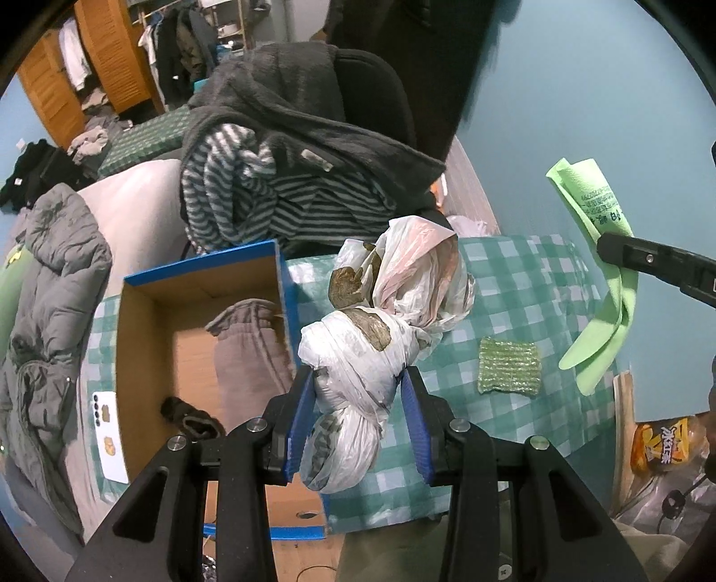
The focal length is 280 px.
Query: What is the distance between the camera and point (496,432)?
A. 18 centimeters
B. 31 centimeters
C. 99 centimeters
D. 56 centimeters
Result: B.
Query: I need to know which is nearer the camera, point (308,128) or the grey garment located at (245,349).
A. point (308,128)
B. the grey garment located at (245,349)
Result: B.
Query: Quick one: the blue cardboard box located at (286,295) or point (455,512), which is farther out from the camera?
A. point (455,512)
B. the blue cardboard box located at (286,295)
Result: B.
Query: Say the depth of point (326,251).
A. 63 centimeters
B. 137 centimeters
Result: A.
